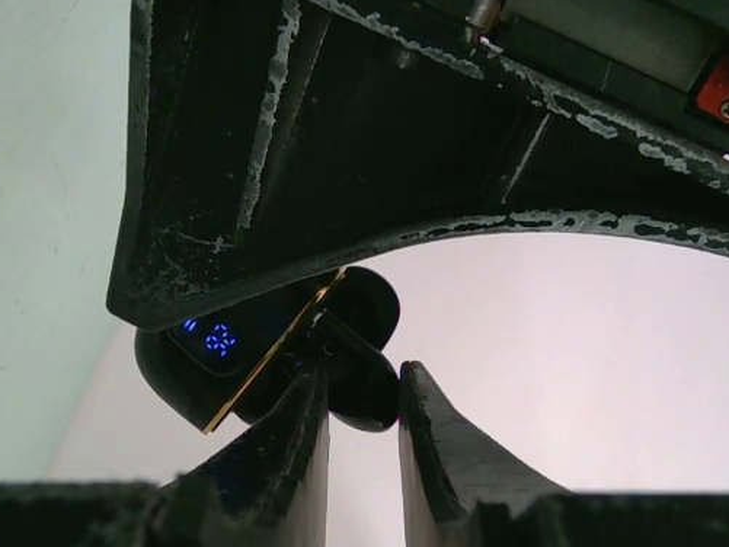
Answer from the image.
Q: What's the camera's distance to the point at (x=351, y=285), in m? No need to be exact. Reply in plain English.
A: 0.15 meters from the camera.
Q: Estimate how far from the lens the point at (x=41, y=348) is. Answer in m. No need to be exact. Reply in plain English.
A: I'd say 0.56 meters.
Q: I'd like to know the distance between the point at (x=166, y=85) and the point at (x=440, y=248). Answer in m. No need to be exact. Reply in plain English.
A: Roughly 0.70 meters.
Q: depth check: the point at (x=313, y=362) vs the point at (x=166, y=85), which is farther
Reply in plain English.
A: The point at (x=313, y=362) is more distant.
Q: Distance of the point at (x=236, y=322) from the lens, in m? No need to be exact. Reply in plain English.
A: 0.14 meters.
